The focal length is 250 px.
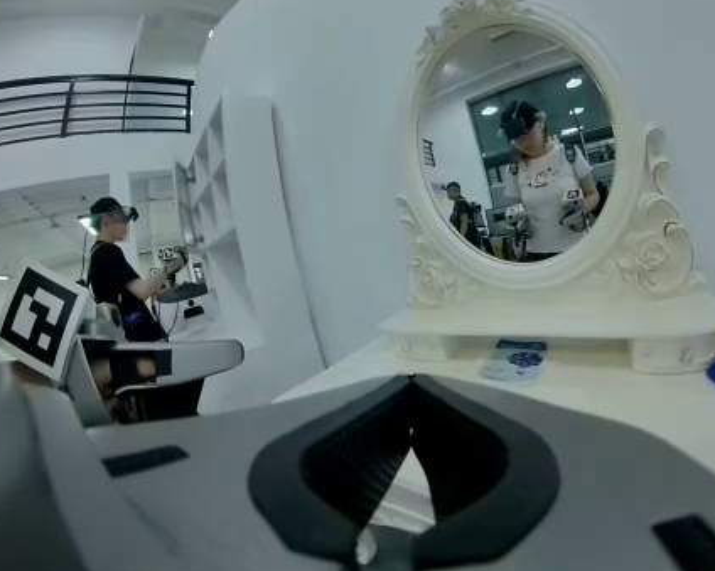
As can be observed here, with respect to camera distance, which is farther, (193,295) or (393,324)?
(193,295)

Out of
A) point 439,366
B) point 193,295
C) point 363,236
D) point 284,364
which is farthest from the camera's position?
point 193,295

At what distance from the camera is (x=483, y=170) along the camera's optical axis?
50.1 cm

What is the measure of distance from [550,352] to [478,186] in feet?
1.355

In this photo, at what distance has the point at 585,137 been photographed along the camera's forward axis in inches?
12.50

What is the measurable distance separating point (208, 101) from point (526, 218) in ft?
9.505

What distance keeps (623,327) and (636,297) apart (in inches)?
4.16

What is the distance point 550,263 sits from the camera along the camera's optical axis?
435 mm

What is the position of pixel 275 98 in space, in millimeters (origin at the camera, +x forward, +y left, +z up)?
(1082, 452, 916)

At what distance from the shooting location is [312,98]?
87.4 centimetres

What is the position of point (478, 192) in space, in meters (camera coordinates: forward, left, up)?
(0.524, -0.279, 0.216)

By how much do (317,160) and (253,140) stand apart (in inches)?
15.82

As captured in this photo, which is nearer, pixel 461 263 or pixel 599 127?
pixel 599 127

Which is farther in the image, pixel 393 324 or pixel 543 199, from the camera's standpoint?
pixel 393 324

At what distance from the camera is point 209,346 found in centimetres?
19.6

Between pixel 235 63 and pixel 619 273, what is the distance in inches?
95.93

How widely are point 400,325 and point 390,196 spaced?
0.374 m

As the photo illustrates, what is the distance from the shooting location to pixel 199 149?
1.423 metres

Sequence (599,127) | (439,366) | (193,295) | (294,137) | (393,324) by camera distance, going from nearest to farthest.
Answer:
(599,127), (439,366), (393,324), (294,137), (193,295)

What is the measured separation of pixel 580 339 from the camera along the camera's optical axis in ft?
1.334

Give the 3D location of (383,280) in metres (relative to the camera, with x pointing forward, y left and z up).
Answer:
(0.833, -0.084, 0.015)

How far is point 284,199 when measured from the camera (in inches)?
46.34

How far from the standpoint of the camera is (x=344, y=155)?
81.4cm
